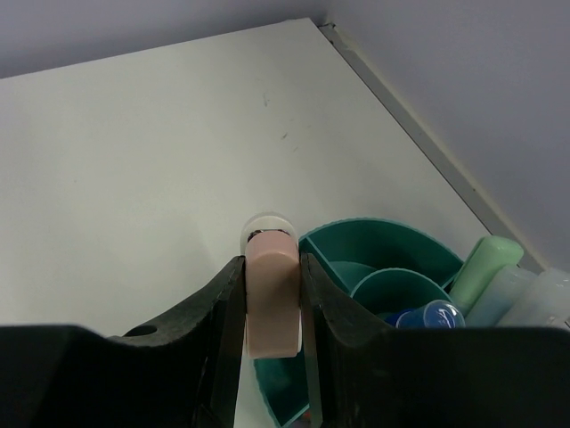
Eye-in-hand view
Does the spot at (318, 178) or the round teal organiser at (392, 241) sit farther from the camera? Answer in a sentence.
My answer is the spot at (318, 178).

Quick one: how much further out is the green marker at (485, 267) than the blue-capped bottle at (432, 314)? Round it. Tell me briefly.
Just about 0.06 metres.

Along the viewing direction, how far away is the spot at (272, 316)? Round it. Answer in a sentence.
The depth is 0.14 metres.

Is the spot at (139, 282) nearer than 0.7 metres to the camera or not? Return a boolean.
True

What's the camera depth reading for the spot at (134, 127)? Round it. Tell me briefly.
0.35 metres or so.

